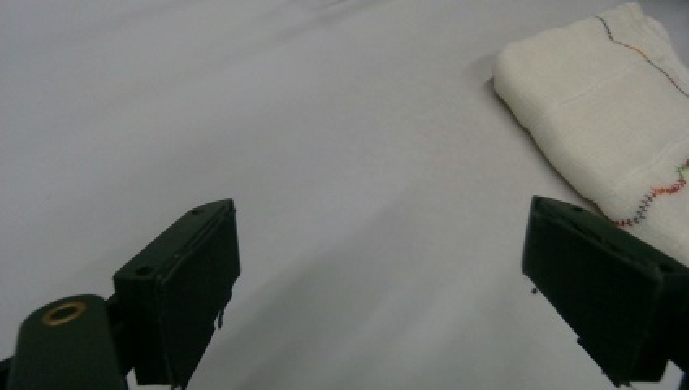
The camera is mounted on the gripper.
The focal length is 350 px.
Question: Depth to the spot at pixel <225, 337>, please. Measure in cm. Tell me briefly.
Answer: I'd estimate 12.3 cm.

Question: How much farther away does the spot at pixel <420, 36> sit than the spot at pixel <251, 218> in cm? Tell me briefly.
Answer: By about 8.3 cm.

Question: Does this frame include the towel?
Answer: yes

